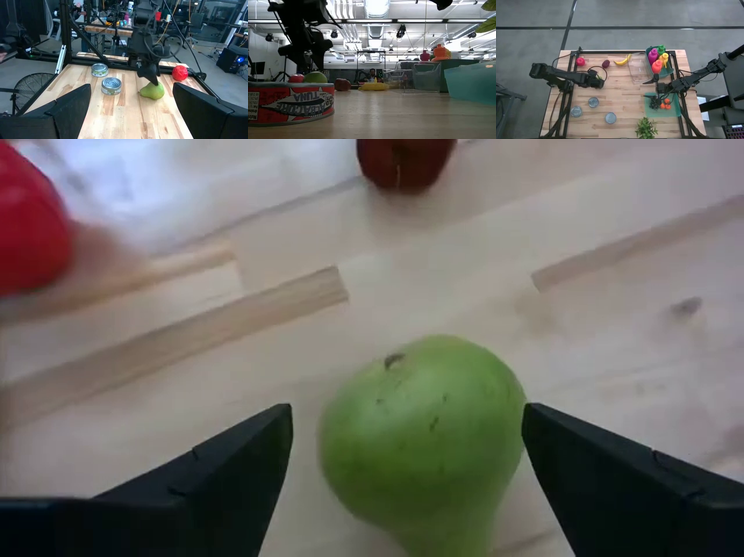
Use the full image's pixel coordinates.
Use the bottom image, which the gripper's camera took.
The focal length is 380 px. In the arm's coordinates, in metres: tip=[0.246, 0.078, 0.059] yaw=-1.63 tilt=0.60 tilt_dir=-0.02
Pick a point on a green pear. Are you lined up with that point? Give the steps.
Green pear: pixel (424, 440)
Where the gripper would land if lowered vertically: (408, 419)
Gap right in the image ≈ 0.004 m
Gap up in the image ≈ -0.007 m
Image right, in the arm's axes = (cos(yaw), sin(yaw)) = (cos(-1.63), sin(-1.63)) = (-0.059, -0.998)
Image up, in the arm's axes = (-sin(yaw), cos(yaw)) = (0.998, -0.059)
Move = gap right · image right + gap up · image up = 0.004 · (-0.059, -0.998) + (-0.007) · (0.998, -0.059) = (-0.007, -0.004) m
Target = tip + move = (0.246, 0.078) + (-0.007, -0.004) = (0.239, 0.074) m
Length of the move = √((-0.007)² + (-0.004)²) = 0.008 m
Lined up (within 0.02 m)? 0.008 < 0.02, so yes
